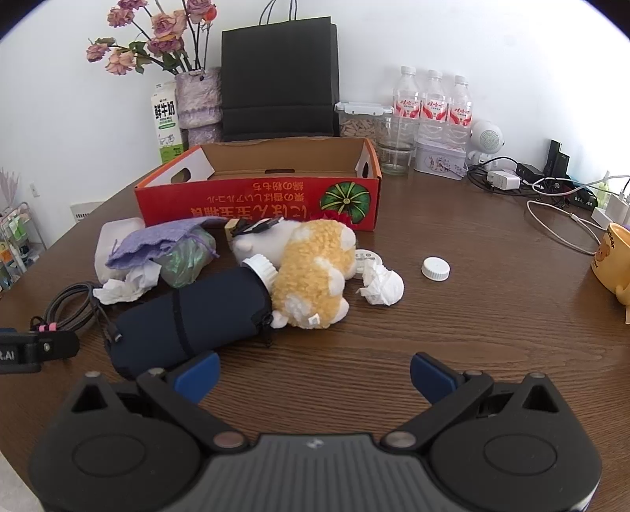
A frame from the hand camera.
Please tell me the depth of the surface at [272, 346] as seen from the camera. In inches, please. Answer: Roughly 9.0in.
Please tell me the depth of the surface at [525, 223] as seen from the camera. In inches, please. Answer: Roughly 15.7in.
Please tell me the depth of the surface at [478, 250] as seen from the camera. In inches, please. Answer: Roughly 13.0in.
